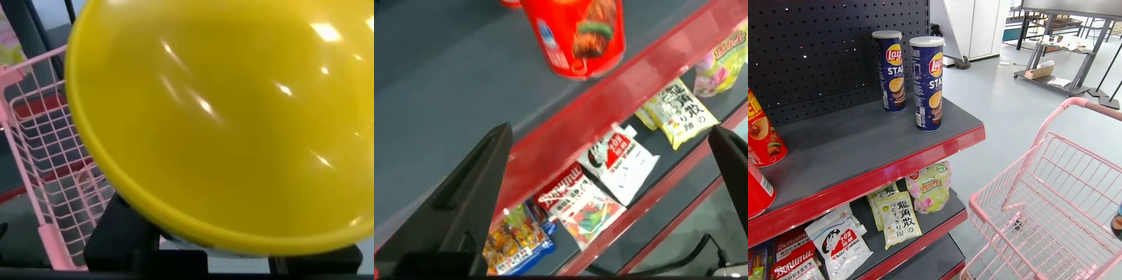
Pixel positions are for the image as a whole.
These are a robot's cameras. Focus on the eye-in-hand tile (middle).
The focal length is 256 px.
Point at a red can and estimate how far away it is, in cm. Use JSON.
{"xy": [574, 35], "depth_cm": 16.0}
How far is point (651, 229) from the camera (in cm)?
92.4
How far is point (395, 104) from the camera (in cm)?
22.1
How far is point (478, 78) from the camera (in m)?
0.22
